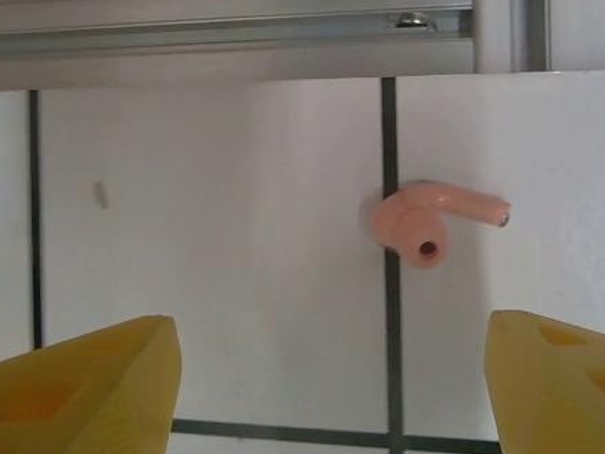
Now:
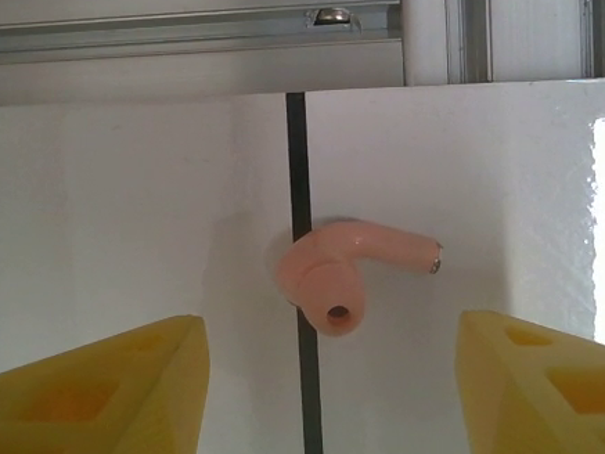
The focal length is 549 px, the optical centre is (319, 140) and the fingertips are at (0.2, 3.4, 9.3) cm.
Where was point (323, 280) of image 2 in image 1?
[415, 222]
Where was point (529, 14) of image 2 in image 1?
[583, 18]
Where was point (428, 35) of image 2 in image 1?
[497, 34]
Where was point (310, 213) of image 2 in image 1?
[397, 177]
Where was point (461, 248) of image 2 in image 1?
[526, 206]
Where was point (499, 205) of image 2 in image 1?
[557, 172]
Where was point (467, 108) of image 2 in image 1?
[531, 92]
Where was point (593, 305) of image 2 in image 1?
out of view
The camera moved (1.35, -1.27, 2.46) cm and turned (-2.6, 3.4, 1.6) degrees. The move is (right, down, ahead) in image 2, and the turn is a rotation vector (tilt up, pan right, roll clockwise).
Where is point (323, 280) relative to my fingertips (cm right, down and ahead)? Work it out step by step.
Same point in image 1: (415, 222)
Lens distortion: small
With the camera's turn undone = (415, 222) rotated by (2.6, -3.4, -1.6) degrees = (383, 194)
Disparity in y = 194 - 280 = -86 px
Pixels from centre = 194 - 140 = 54 px
Depth = (focal length * move down - pixels from centre * move ahead) / disparity = (549 * (-1.27) - 54 * 2.46) / (-86) = (-697.23 - 132.84) / (-86) = -830.07 / (-86) = 9.7 cm
Right of the camera = (x - centre x) * depth / focal length = (323 - 319) * 9.7 / 549 = 0.1 cm
Down from the camera = (y - centre y) * depth / focal length = (280 - 140) * 9.7 / 549 = 2.5 cm
Offset = (right, down, depth) - fingertips = (0.1, 2.5, 9.7) - (0.2, 3.4, 9.3) = (-0.1, -0.9, 0.4) cm
Between the fingers? maybe
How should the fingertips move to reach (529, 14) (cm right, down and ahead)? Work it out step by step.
Same point in image 1: (583, 18)
Lens distortion: small
With the camera's turn undone = (583, 18) rotated by (2.6, -3.4, -1.6) degrees = (543, -12)
Disparity in y = -12 - 14 = -26 px
Pixels from centre = -12 - 140 = -152 px
Depth = (focal length * move down - pixels from centre * move ahead) / disparity = (549 * (-1.27) - (-152) * 2.46) / (-26) = (-697.23 - (-373.92)) / (-26) = -323.31 / (-26) = 12.4 cm
Right of the camera = (x - centre x) * depth / focal length = (529 - 319) * 12.4 / 549 = 4.7 cm
Down from the camera = (y - centre y) * depth / focal length = (14 - 140) * 12.4 / 549 = -2.8 cm
Offset = (right, down, depth) - fingertips = (4.7, -2.8, 12.4) - (0.2, 3.4, 9.3) = (4.5, -6.2, 3.1) cm
Between the fingers? no
